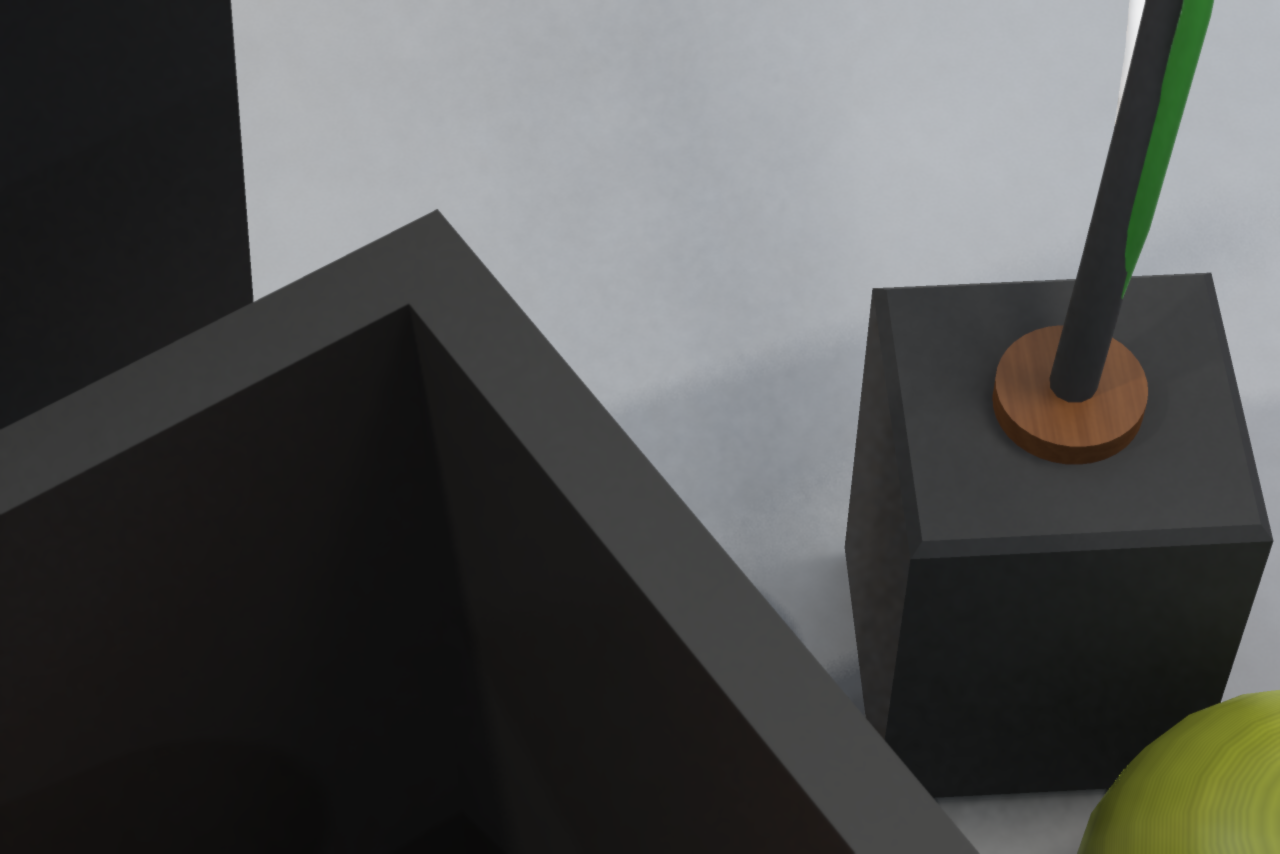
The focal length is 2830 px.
| measured depth of the point at (461, 720) | 44.6 cm |
| camera depth of the point at (738, 827) | 35.1 cm |
| the point at (923, 404) range from camera | 46.4 cm |
